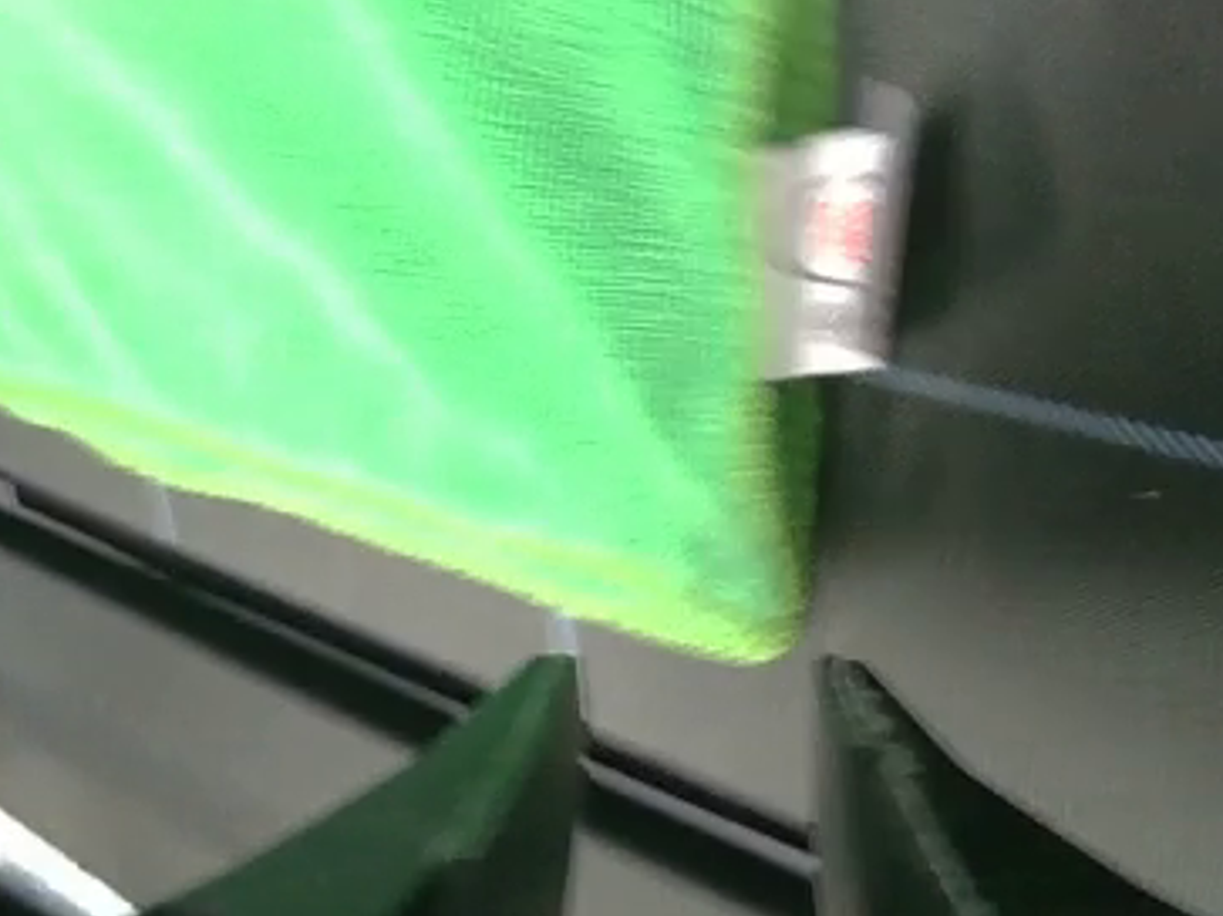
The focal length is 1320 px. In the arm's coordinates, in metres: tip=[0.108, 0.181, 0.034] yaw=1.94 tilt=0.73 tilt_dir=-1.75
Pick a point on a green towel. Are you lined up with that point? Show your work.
Green towel: at (264, 102)
Spot straight below the gripper: (808, 595)
Offset right in the image ≈ -0.095 m
Offset up in the image ≈ 0.049 m
Image right, in the arm's axes = (cos(yaw), sin(yaw)) = (cos(1.94), sin(1.94)) = (-0.361, 0.933)
Image up, in the arm's axes = (-sin(yaw), cos(yaw)) = (-0.933, -0.361)
Move = offset right · image right + offset up · image up = -0.095 · (-0.361, 0.933) + 0.049 · (-0.933, -0.361) = (-0.011, -0.106) m
Goal = tip + move = (0.108, 0.181) + (-0.011, -0.106) = (0.097, 0.075) m
Length of the move = √((-0.011)² + (-0.106)²) = 0.107 m
Lined up (within 0.02 m)? 0.107 ≥ 0.02, so no
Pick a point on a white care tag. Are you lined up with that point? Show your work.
White care tag: at (833, 186)
Spot straight below the gripper: (808, 595)
Offset right in the image ≈ 0.001 m
Offset up in the image ≈ 0.052 m
Image right, in the arm's axes = (cos(yaw), sin(yaw)) = (cos(1.94), sin(1.94)) = (-0.361, 0.933)
Image up, in the arm's axes = (-sin(yaw), cos(yaw)) = (-0.933, -0.361)
Move = offset right · image right + offset up · image up = 0.001 · (-0.361, 0.933) + 0.052 · (-0.933, -0.361) = (-0.049, -0.018) m
Goal = tip + move = (0.108, 0.181) + (-0.049, -0.018) = (0.059, 0.163) m
Length of the move = √((-0.049)² + (-0.018)²) = 0.052 m
Lined up (within 0.02 m)? 0.052 ≥ 0.02, so no
